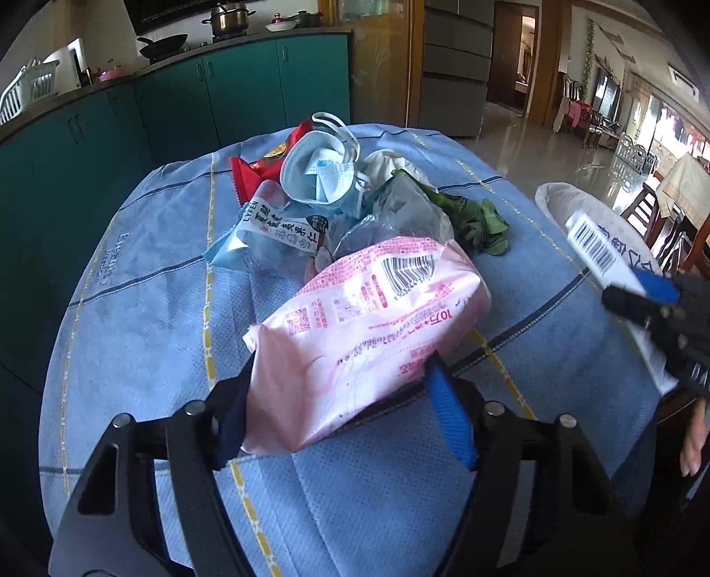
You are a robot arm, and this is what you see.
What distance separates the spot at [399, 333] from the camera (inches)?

3.9 inches.

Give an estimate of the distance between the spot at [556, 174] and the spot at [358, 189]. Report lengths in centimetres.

228.5 centimetres.

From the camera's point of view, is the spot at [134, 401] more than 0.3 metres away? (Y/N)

N.

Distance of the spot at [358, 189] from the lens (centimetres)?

17.6 centimetres.

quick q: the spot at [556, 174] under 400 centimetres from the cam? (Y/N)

Y.

